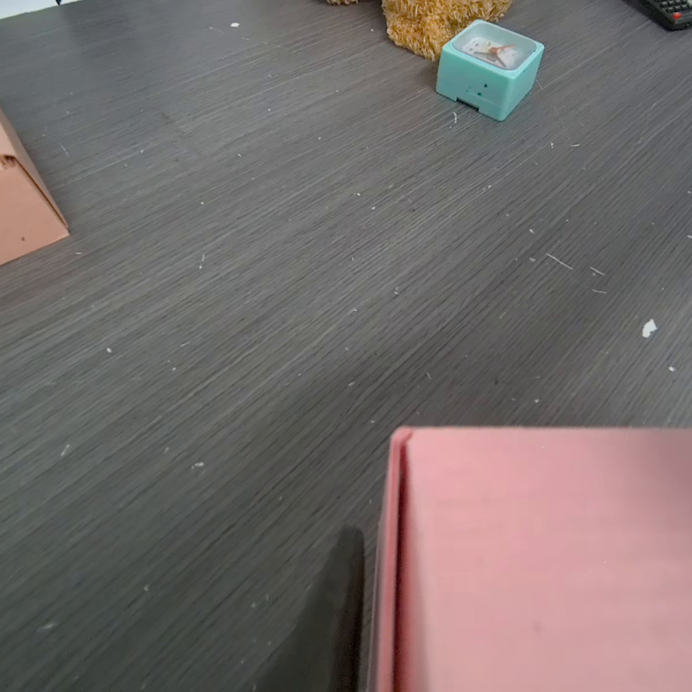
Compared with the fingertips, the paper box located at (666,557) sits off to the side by 4.1 cm to the right.
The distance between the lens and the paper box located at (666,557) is 5.8 cm.
